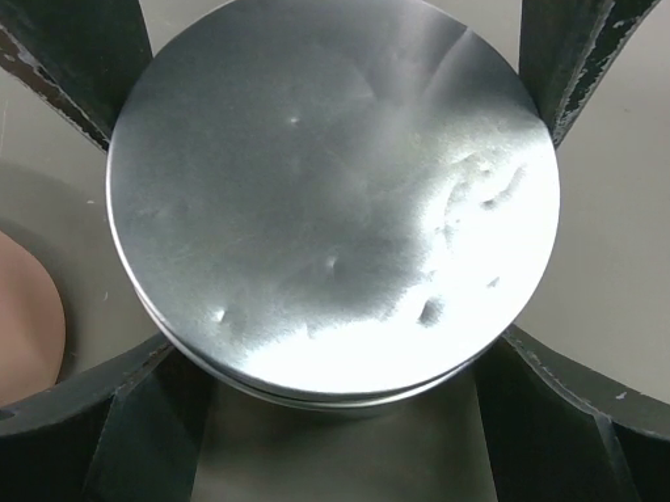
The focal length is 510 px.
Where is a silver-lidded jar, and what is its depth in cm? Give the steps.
Location: (335, 190)
Edge pixels: (139, 295), (525, 91)
Apparent span = √((525 - 139)² + (295 - 91)²) = 437 px
Real span ≈ 8.1 cm
Distance = focal length × real span / apparent span = 510 × 8.1 / 437 = 9.5 cm
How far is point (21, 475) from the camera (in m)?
0.060
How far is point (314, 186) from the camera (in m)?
0.093
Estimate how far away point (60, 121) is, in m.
0.182
